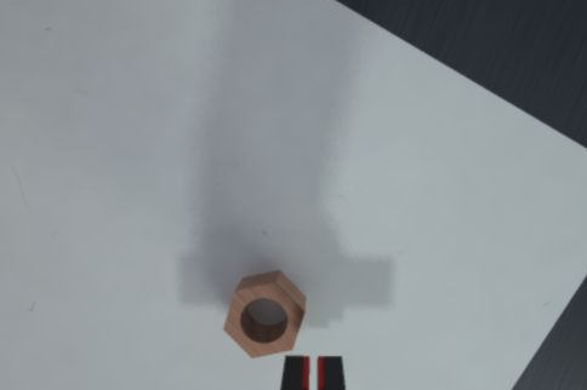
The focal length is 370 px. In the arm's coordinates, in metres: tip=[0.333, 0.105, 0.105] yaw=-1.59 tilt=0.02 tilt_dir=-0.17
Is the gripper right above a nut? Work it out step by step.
Nut: pixel (261, 333)
Spot straight below the gripper: (313, 323)
Offset right in the image ≈ -0.024 m
Offset up in the image ≈ 0.000 m
Image right, in the arm's axes = (cos(yaw), sin(yaw)) = (cos(-1.59), sin(-1.59)) = (-0.019, -1.000)
Image up, in the arm's axes = (-sin(yaw), cos(yaw)) = (1.000, -0.019)
Move = offset right · image right + offset up · image up = -0.024 · (-0.019, -1.000) + 0.000 · (1.000, -0.019) = (0.000, 0.024) m
New position = tip + move = (0.333, 0.105) + (0.000, 0.024) = (0.333, 0.129) m
Length of the move = √(0.000² + 0.024²) = 0.024 m
Lined up (within 0.02 m)? 0.024 ≥ 0.02, so no
